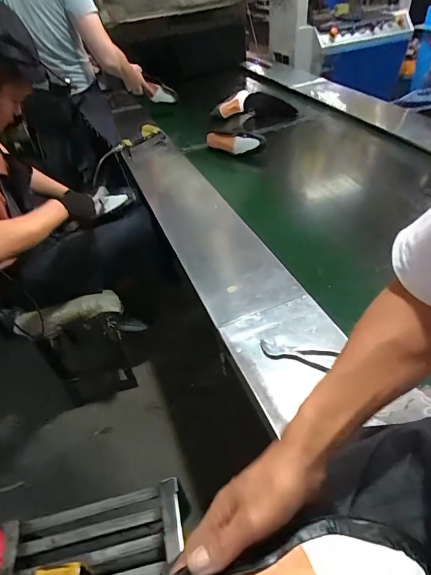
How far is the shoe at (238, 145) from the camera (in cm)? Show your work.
Edge pixels: (206, 141), (264, 144)
Actual size across the view ≈ 21.5 cm
Apparent size = √((264 − 206)² + (144 − 141)²) = 58 px
Focal length ≈ 360 px
Depth = focal length × actual size / apparent size = 360 × 21.5 / 58 = 133.4 cm
